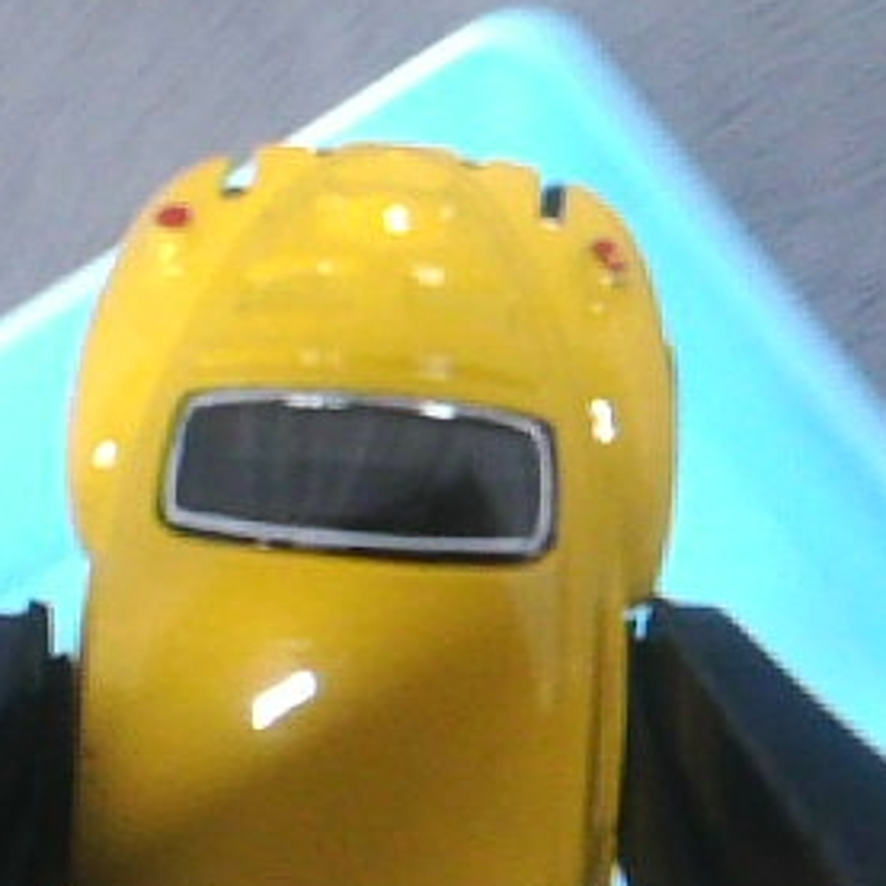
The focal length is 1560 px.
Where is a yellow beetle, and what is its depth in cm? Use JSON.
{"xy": [375, 414], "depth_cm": 10.6}
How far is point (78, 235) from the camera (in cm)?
39.0
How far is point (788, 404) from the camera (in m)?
0.268
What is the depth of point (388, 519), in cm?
10.4
